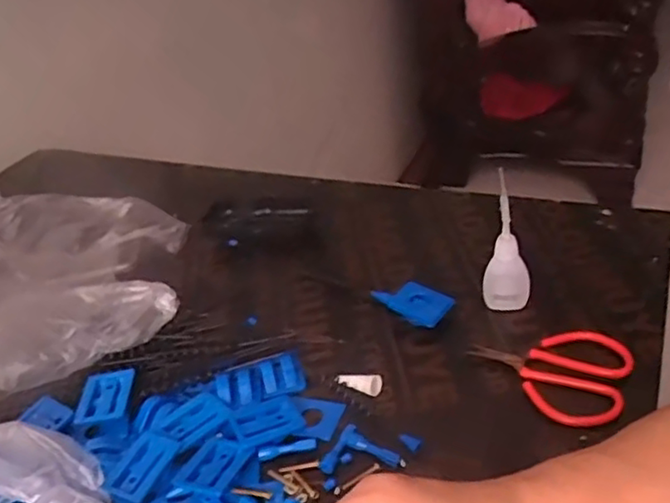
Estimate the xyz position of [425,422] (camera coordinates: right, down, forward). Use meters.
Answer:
(0.061, 0.116, 0.423)

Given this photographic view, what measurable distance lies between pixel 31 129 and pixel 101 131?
22.4cm

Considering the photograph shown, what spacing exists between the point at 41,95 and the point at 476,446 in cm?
209.0

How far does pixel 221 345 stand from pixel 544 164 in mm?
1630

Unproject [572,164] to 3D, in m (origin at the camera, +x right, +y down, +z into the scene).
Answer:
(0.710, -0.258, 1.877)

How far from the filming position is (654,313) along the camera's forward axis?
0.473m

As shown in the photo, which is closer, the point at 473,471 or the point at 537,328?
the point at 473,471

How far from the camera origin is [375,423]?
0.428m

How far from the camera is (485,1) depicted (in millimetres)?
2003

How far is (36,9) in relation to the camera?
6.097ft

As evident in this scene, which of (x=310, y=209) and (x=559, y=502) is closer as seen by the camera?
(x=559, y=502)

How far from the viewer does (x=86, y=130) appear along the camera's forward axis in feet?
7.204

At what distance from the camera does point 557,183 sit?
6.449ft

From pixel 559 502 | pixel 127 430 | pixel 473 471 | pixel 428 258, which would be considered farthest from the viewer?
pixel 428 258

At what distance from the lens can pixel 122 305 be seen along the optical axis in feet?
1.623

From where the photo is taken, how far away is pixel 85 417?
466 millimetres

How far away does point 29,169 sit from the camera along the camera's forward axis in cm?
91.8

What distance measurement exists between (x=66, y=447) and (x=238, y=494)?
117 mm

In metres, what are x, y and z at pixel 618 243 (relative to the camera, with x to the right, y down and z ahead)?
(0.251, -0.007, 0.546)

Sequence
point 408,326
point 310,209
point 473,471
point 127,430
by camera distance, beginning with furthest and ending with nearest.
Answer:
1. point 310,209
2. point 408,326
3. point 127,430
4. point 473,471

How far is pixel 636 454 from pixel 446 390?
0.503 feet

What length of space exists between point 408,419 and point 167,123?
1862 mm
